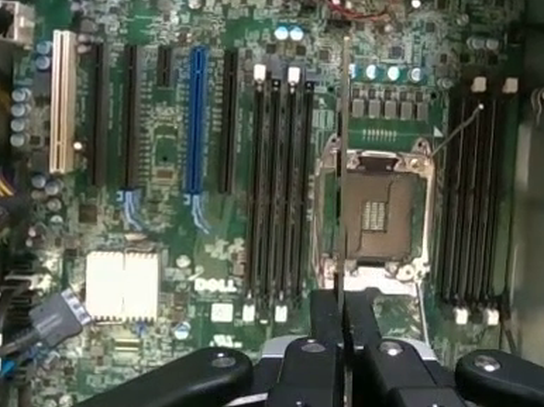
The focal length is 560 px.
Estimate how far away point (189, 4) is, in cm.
34.8
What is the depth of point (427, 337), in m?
0.368
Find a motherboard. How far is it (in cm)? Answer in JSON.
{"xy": [185, 110], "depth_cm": 35.3}
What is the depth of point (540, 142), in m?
0.341
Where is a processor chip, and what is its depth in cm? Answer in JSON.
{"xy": [378, 196], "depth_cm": 36.2}
